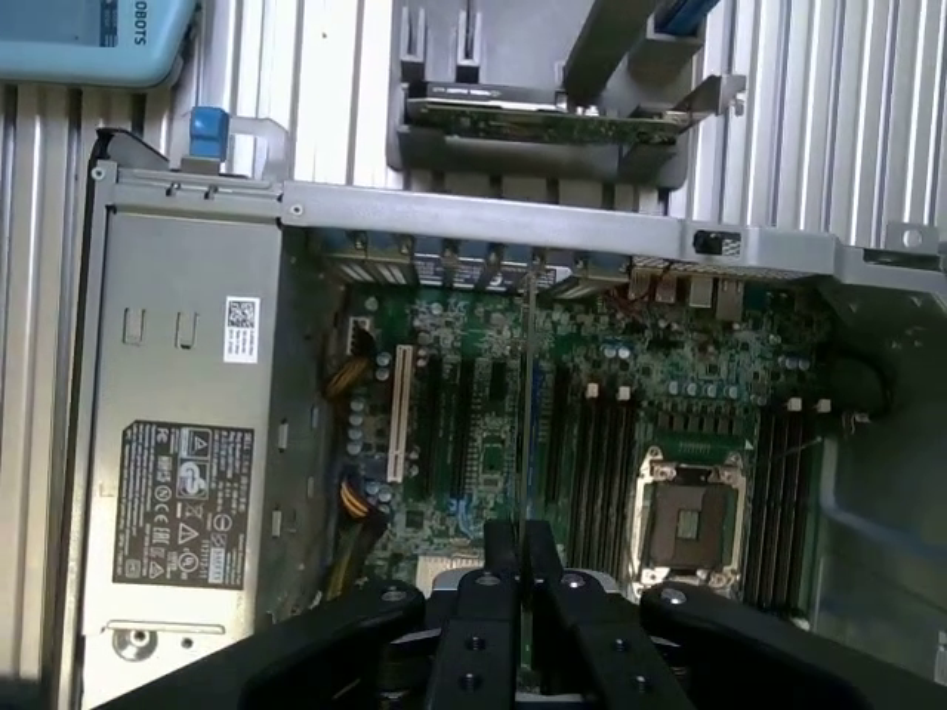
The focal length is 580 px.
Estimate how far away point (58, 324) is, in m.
0.381
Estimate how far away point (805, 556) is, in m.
0.396
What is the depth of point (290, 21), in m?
0.386
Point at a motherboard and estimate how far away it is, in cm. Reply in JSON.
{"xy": [613, 414], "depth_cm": 38.2}
